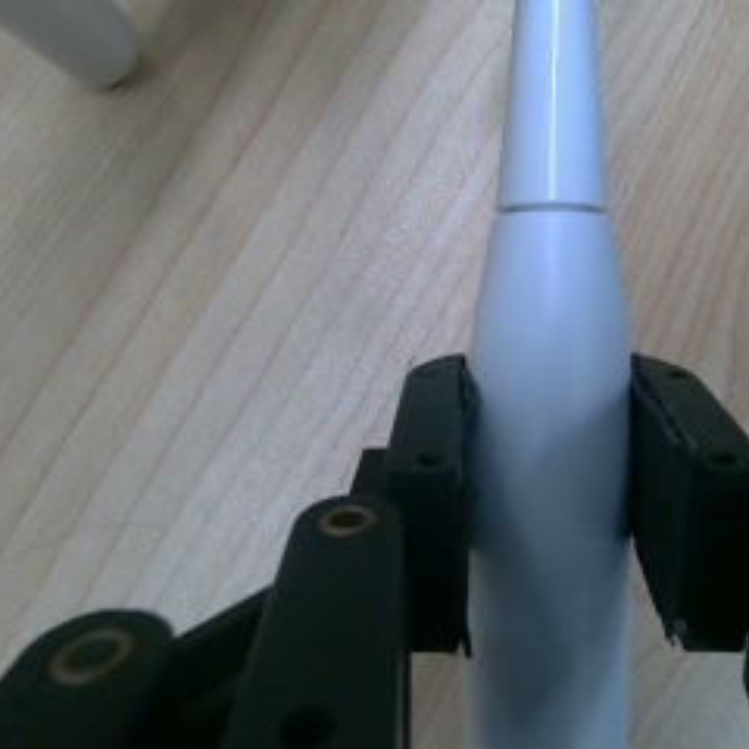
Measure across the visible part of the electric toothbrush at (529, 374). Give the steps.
Real size ≈ 2.2 cm
Endpoints: (472, 374), (628, 374)
Apparent size = 628 - 472 = 156 px
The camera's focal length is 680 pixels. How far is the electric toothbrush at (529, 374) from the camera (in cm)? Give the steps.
Depth = focal length · real size / apparent size = 680 · 2.2 / 156 = 9.6 cm
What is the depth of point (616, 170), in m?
0.146
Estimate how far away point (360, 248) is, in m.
0.145
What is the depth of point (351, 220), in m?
0.145
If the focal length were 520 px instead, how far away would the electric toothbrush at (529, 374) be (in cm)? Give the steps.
Depth = focal length · real size / apparent size = 520 · 2.2 / 156 = 7.3 cm
